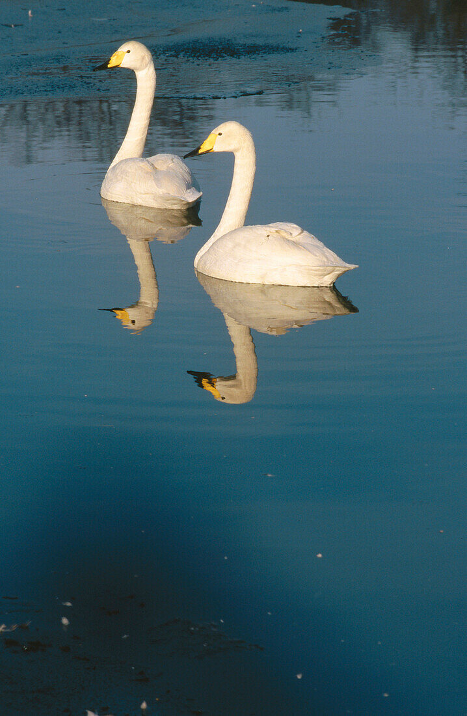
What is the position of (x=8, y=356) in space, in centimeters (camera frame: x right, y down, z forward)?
(-166, -1, 1245)

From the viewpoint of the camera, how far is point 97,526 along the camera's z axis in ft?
28.0

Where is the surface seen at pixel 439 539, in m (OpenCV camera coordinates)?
(1.01, 0.89, 8.31)

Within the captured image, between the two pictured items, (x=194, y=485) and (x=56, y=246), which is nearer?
(x=194, y=485)

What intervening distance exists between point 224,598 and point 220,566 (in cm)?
41

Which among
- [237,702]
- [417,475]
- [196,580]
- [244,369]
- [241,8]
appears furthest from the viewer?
[241,8]

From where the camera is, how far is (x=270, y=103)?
31219 mm

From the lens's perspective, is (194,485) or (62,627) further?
(194,485)

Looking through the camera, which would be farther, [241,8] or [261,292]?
[241,8]

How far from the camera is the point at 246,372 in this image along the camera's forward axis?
1190cm

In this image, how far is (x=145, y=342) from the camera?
42.9 ft

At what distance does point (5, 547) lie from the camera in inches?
324

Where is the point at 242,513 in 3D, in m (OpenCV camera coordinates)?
(0.05, 0.80, 8.70)

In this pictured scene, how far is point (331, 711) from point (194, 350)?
6.37m

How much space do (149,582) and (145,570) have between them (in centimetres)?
16

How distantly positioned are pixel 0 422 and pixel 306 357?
2782 mm

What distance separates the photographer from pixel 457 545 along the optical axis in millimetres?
8211

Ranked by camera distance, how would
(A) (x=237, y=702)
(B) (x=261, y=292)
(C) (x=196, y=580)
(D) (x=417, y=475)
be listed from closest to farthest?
(A) (x=237, y=702) < (C) (x=196, y=580) < (D) (x=417, y=475) < (B) (x=261, y=292)

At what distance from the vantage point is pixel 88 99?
107 feet

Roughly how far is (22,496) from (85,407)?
1.97 meters

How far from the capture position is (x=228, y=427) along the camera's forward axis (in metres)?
10.4

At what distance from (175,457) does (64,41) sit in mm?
33940

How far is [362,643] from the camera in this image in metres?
7.09
